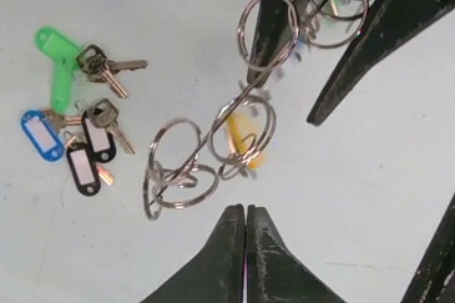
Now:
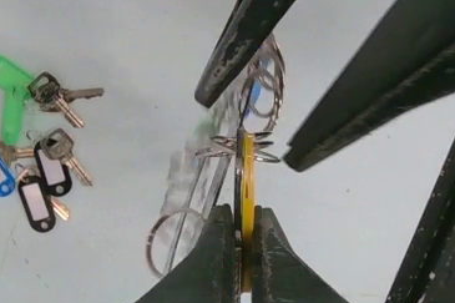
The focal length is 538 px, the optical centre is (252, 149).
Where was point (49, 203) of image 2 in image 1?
[94, 169]
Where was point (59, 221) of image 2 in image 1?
[103, 186]
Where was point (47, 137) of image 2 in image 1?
[94, 107]
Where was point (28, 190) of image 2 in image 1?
[75, 155]
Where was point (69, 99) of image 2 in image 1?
[114, 70]
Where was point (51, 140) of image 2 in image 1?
[97, 109]
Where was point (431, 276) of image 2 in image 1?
out of view
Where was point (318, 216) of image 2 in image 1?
[351, 190]
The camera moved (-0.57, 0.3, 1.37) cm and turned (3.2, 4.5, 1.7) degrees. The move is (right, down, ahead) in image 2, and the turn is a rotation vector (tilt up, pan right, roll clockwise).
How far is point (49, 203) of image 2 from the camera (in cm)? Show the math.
In image 1: (94, 169)
Lens distortion: small
Corrected for the turn = (94, 169) rotated by (-3.2, -4.5, -1.7) degrees = (47, 206)
Parallax in y = 206 − 203 = 3 px, too small to triangulate
Depth ≈ 44.0 cm
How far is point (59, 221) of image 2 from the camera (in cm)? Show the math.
In image 1: (103, 186)
Lens distortion: small
Corrected for the turn = (103, 186) rotated by (-3.2, -4.5, -1.7) degrees = (57, 223)
Parallax in x = 57 − 59 = -2 px, too small to triangulate
Depth ≈ 44.4 cm
